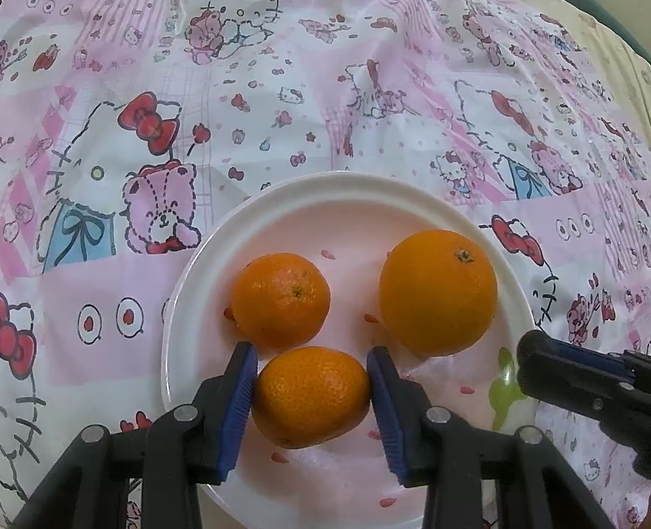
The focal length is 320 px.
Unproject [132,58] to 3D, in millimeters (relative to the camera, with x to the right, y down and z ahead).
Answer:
(-164, -181, 200)

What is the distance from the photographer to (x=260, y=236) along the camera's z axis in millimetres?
157

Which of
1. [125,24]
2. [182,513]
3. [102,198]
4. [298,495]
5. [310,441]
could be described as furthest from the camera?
[125,24]

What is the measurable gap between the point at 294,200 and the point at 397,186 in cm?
6.2

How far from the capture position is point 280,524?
10.0 cm

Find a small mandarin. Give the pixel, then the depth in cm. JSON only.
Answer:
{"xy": [311, 397], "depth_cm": 9.4}

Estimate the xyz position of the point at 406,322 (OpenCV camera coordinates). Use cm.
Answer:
(3.7, 2.6, 14.2)

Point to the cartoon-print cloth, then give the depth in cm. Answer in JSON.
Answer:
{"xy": [99, 197], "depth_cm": 14.4}

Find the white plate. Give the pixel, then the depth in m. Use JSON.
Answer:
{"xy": [345, 187], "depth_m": 0.175}

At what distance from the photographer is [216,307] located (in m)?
0.14

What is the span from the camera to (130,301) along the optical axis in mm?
131

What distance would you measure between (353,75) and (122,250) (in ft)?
0.64

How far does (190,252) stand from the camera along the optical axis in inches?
5.93

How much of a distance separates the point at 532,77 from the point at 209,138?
1.297ft

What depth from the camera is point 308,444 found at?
0.10m

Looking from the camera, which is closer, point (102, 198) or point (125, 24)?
point (102, 198)

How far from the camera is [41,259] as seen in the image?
124mm

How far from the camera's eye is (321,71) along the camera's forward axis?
208 mm

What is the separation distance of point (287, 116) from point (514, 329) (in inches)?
7.51

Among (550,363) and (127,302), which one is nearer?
(550,363)
